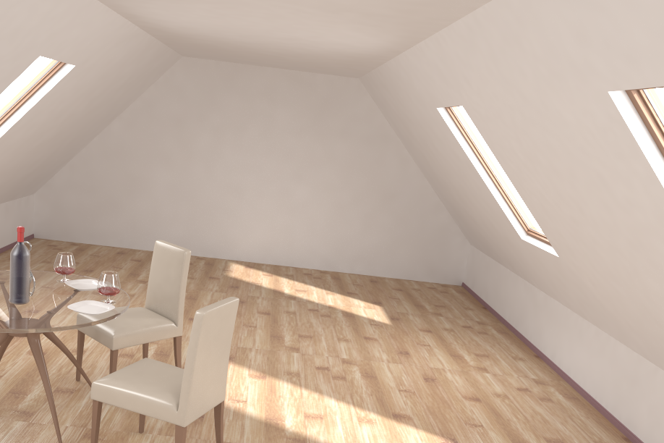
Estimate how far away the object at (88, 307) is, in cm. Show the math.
Edge pixels: (67, 305), (114, 308)
Real span ≈ 26.3 cm
Apparent span = √((114 − 67)² + (308 − 305)²) = 47 px
Focal length ≈ 640 px
Distance from the camera = focal length × real span / apparent span = 640 × 26.3 / 47 = 358.1 cm
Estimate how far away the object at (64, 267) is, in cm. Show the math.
Edge pixels: (63, 251), (63, 282)
Real span ≈ 19.8 cm
Apparent span = 282 − 251 = 31 px
Distance from the camera = focal length × real span / apparent span = 640 × 19.8 / 31 = 408.8 cm
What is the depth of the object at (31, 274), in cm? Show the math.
Edge pixels: (25, 240), (32, 295)
Real span ≈ 32.2 cm
Apparent span = √((32 − 25)² + (295 − 240)²) = 55 px
Distance from the camera = focal length × real span / apparent span = 640 × 32.2 / 55 = 374.7 cm
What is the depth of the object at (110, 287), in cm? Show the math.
Edge pixels: (109, 270), (109, 303)
Real span ≈ 19.7 cm
Apparent span = 303 − 270 = 33 px
Distance from the camera = focal length × real span / apparent span = 640 × 19.7 / 33 = 382.1 cm
